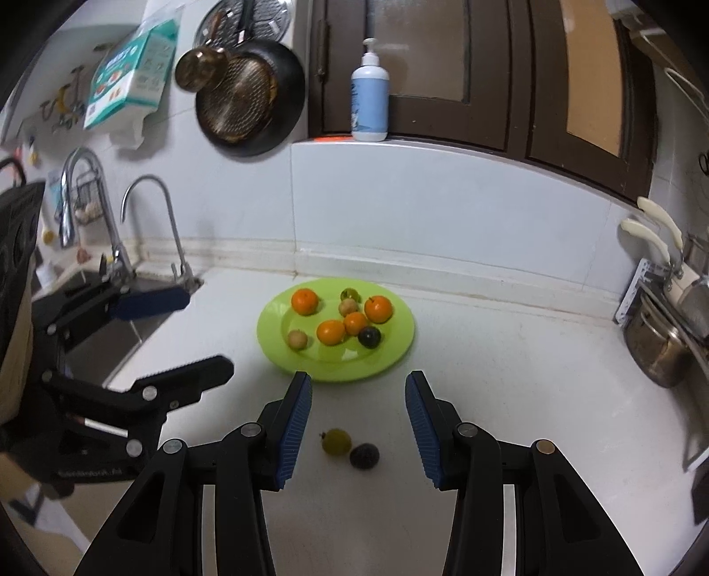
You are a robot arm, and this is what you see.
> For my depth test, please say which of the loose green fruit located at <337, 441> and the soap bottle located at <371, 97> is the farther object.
the soap bottle
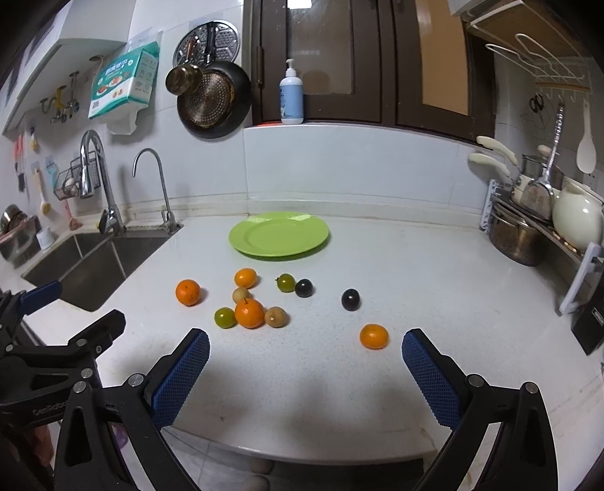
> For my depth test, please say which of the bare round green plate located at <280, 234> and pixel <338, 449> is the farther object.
the bare round green plate located at <280, 234>
